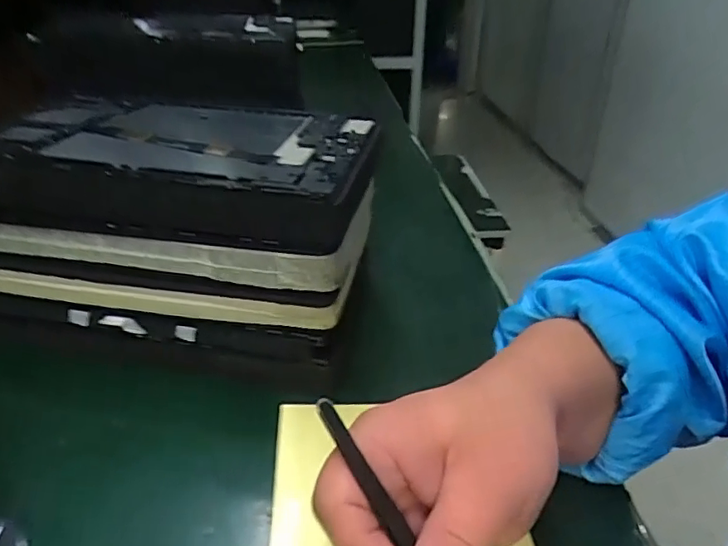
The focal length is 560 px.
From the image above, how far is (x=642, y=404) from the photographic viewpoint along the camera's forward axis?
0.855 ft

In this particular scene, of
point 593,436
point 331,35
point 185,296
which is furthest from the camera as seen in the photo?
point 331,35

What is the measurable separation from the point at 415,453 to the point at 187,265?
0.161m

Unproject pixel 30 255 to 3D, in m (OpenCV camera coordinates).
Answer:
(-0.195, -0.010, 0.316)

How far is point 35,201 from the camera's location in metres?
0.301

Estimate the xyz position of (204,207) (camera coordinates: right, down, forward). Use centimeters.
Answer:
(-8.3, -3.4, 28.4)

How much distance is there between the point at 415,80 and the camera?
1.809 meters

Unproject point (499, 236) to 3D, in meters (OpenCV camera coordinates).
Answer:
(0.317, -0.085, 1.328)

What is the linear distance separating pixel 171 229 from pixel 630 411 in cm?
24.4

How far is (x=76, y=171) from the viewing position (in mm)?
296

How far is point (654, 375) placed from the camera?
259 millimetres

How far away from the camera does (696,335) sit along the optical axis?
0.277 metres

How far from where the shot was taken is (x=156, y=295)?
1.026 feet

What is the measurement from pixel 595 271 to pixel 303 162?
0.558 ft

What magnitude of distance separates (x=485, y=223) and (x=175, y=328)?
3.842 feet

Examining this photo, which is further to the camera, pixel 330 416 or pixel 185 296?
pixel 185 296

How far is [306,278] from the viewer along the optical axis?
0.962 ft

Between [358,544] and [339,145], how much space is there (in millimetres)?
227

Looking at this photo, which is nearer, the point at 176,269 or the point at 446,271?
the point at 176,269

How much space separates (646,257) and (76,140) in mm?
336

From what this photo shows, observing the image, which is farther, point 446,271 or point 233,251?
point 446,271

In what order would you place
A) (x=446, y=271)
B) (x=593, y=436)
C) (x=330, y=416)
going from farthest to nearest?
(x=446, y=271)
(x=593, y=436)
(x=330, y=416)

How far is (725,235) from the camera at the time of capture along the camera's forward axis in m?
0.296
